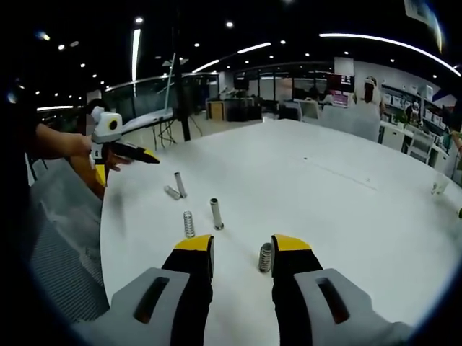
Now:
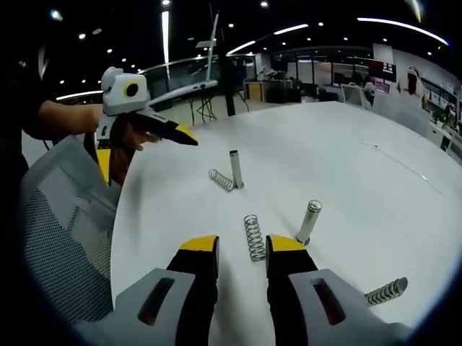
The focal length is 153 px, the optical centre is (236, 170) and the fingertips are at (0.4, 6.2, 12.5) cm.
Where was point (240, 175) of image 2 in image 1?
[183, 189]
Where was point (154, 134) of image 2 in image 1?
[128, 157]
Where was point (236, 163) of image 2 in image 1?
[179, 181]
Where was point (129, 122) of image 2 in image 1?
[110, 149]
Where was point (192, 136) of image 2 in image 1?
[156, 157]
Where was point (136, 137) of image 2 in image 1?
[114, 160]
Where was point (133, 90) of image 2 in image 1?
[113, 125]
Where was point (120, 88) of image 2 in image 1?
[105, 123]
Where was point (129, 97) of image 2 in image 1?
[111, 130]
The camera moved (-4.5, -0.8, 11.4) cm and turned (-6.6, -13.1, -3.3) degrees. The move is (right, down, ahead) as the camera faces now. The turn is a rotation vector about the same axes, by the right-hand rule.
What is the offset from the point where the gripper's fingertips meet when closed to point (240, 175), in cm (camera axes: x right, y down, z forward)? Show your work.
Same point in image 1: (183, 189)
Lens distortion: too large to triangulate
Depth by eye ≈ 21.7 cm
Right of the camera ≈ 0.4 cm
Down from the camera ≈ 0.8 cm
Offset = (right, down, depth) - fingertips = (0.4, 0.8, 21.7) - (0.4, 6.2, 12.5) = (0.0, -5.4, 9.2) cm
Is that point where the fingertips would close? no
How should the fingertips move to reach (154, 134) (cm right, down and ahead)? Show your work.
Same point in image 1: (128, 157)
Lens distortion: too large to triangulate
Depth by eye ≈ 24.0 cm
Right of the camera ≈ -14.6 cm
Down from the camera ≈ -6.4 cm
Offset = (right, down, depth) - fingertips = (-14.6, -6.4, 24.0) - (0.4, 6.2, 12.5) = (-15.0, -12.6, 11.5) cm
Is that point where the fingertips would close? no
